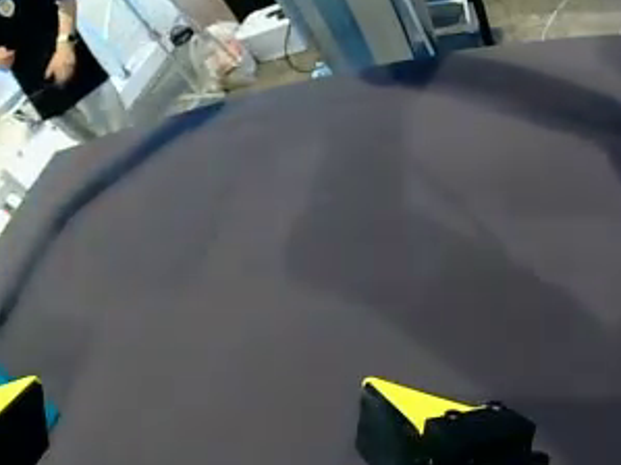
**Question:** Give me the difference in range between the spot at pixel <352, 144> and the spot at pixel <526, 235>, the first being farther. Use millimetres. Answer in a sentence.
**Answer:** My estimate is 189 mm.

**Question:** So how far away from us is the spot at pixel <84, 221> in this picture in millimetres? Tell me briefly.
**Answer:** Roughly 811 mm from the viewpoint.

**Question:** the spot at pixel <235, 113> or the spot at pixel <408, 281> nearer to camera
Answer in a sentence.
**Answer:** It looks like the spot at pixel <408, 281> is nearer.

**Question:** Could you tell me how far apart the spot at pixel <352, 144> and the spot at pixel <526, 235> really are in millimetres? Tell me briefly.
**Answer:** 279 mm or so.

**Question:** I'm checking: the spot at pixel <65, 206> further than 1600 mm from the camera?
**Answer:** nope

